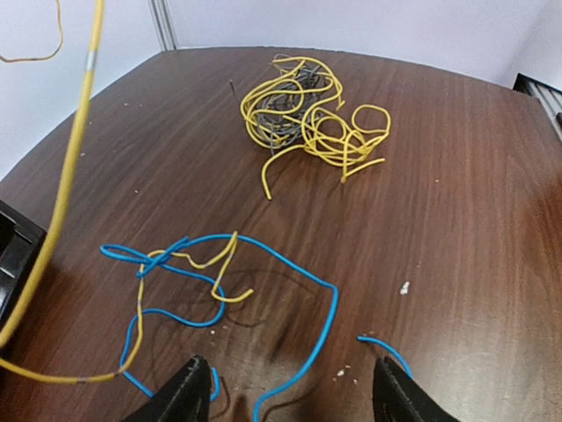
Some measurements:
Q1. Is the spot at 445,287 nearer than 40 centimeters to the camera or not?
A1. Yes

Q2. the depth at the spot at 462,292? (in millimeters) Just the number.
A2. 153

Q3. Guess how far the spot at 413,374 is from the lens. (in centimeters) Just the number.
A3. 12.8

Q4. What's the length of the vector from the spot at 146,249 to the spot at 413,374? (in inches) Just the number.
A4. 7.3

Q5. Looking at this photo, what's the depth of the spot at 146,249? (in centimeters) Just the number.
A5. 19.3

